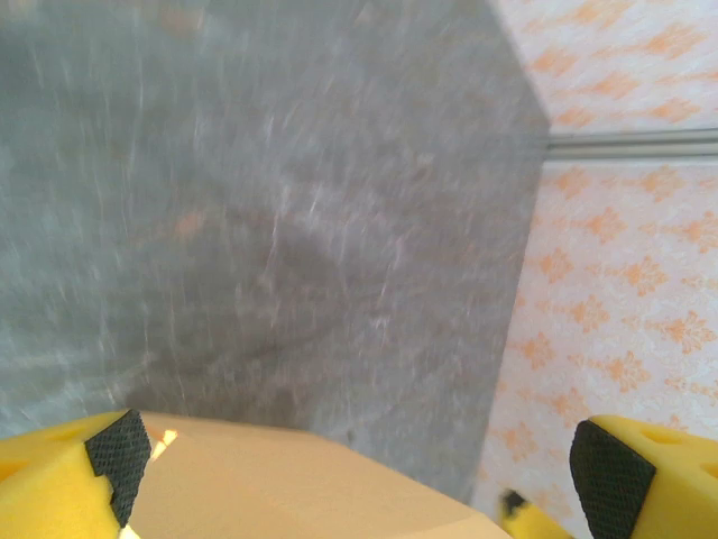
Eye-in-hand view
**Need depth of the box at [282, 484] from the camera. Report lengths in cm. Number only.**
18.5

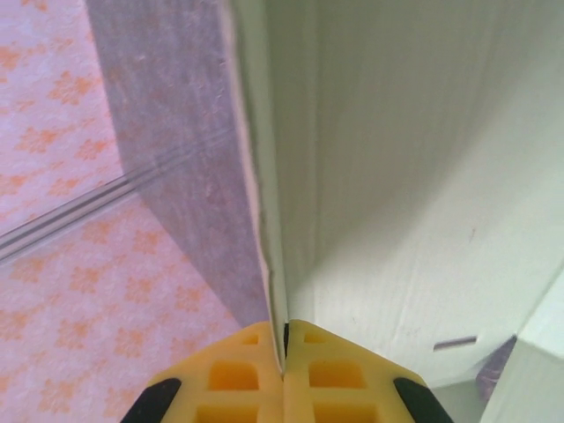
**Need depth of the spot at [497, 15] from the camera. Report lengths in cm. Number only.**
7.3

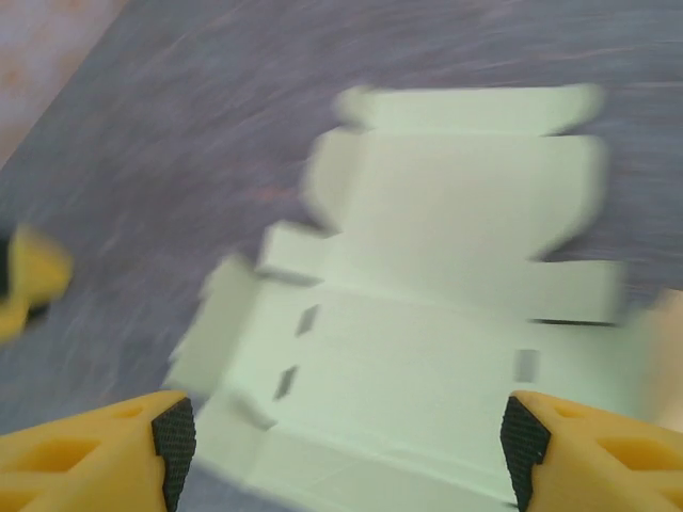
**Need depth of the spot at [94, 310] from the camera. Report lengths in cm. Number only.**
36.8

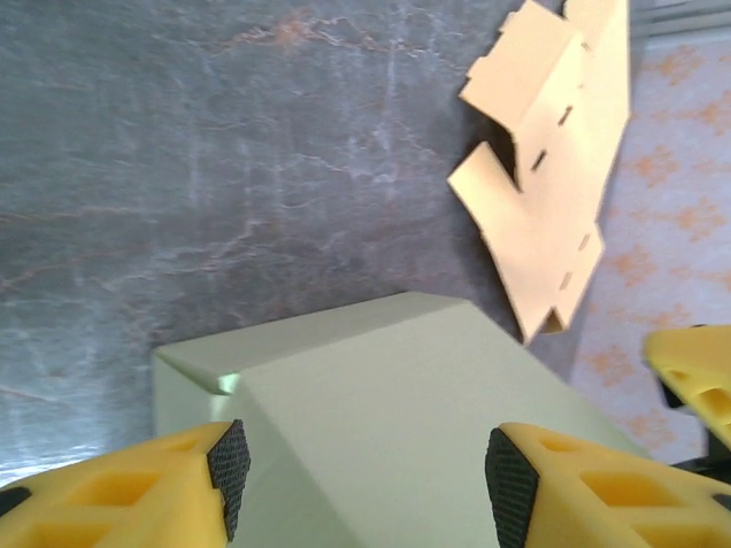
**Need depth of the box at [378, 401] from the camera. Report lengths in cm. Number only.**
14.1

